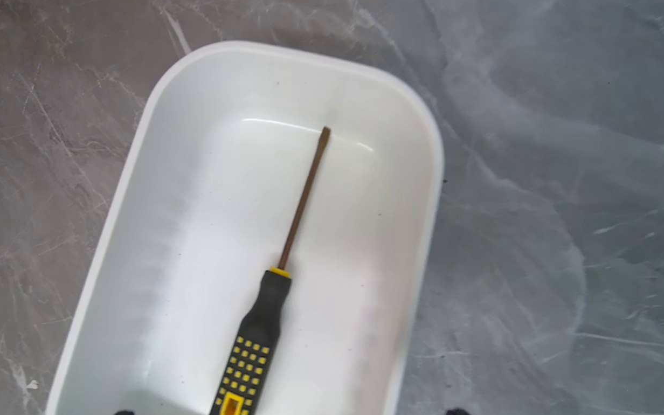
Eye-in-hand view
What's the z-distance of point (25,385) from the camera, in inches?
8.8 in.

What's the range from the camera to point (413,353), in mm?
Close to 231 mm.

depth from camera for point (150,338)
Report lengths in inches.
Depth: 8.8 in.

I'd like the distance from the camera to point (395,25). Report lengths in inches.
It's about 11.1 in away.

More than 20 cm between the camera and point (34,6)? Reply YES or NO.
YES

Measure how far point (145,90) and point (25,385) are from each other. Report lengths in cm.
Around 21.4 cm.

